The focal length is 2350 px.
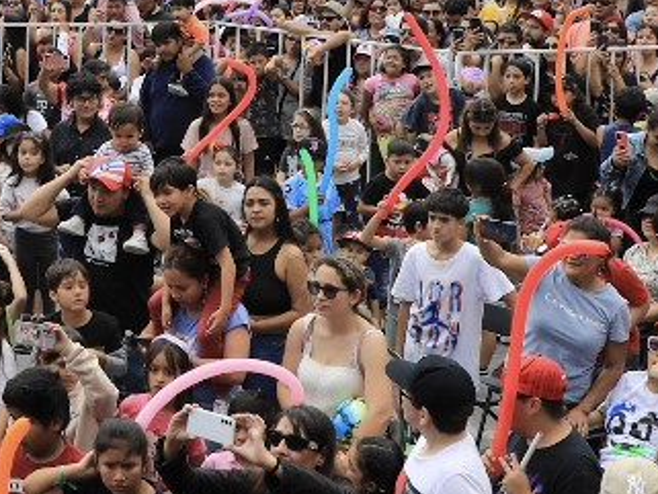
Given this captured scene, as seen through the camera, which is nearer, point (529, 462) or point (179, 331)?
point (529, 462)

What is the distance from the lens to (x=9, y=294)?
7.79 meters

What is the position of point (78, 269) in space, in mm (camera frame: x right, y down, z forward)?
(-813, 75, 7638)

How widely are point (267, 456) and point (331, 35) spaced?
7.76m

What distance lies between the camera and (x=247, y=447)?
5.57 m

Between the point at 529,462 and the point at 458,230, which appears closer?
the point at 529,462

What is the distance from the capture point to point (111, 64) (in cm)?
1391

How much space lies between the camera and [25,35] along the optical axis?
13.8m

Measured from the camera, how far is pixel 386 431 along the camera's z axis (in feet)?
23.1

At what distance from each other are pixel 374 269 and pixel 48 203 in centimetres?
151

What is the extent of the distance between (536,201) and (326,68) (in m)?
2.94

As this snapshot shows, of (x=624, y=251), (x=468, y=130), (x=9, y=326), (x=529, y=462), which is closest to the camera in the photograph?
(x=529, y=462)

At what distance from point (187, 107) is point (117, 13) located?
2685mm

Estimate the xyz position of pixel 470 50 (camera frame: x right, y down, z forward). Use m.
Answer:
(0.75, -1.06, 12.82)

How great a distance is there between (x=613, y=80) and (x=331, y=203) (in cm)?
242

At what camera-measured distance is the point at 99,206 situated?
863cm

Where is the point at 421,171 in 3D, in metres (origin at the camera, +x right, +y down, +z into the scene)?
(0.37, -0.31, 9.72)

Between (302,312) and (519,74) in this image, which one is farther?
(519,74)

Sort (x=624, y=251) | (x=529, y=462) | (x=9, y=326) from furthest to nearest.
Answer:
(x=624, y=251) > (x=9, y=326) > (x=529, y=462)

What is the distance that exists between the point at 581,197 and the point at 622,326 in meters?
3.65

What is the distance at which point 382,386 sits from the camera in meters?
7.01

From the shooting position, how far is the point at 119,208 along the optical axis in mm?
8636

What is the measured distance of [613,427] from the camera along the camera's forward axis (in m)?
6.68
